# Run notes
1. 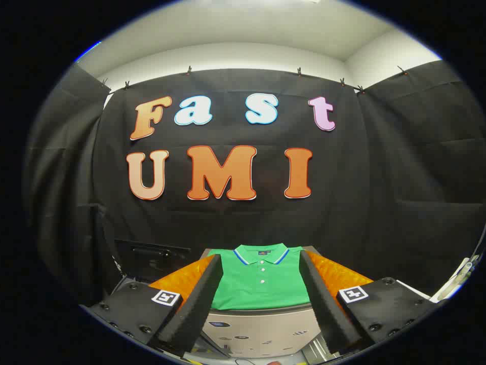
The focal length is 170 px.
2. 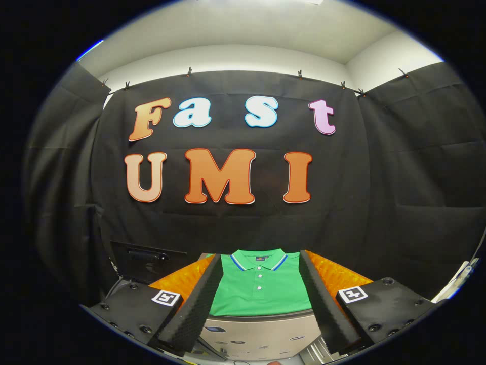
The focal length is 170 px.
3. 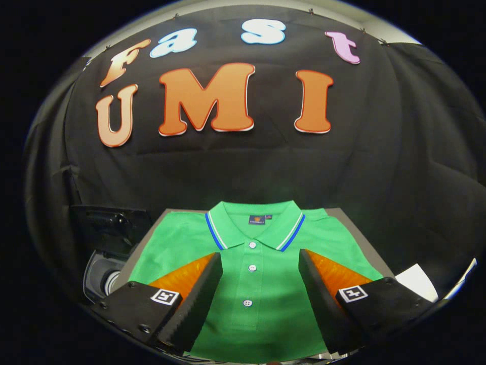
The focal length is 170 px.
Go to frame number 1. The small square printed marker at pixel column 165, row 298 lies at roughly 5.9 cm from the camera.
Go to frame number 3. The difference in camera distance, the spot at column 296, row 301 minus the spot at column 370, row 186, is -55.6 cm.
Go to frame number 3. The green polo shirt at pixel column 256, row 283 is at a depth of 15.9 cm.
